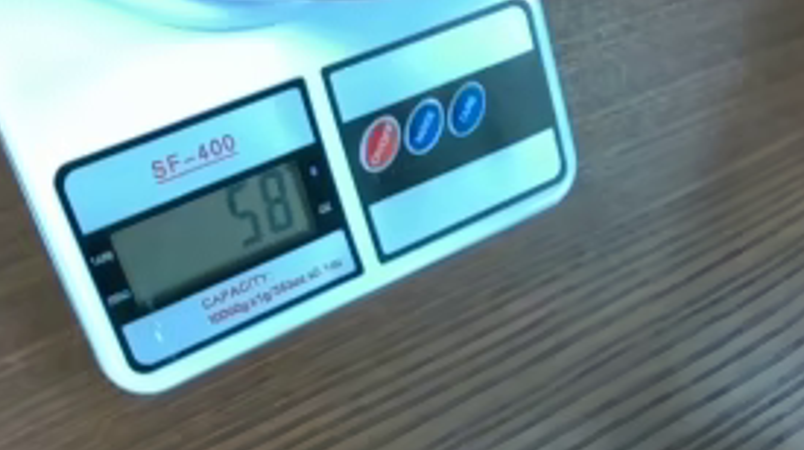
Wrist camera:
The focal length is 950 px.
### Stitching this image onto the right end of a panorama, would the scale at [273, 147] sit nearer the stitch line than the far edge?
Yes

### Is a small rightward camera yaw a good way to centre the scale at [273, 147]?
No

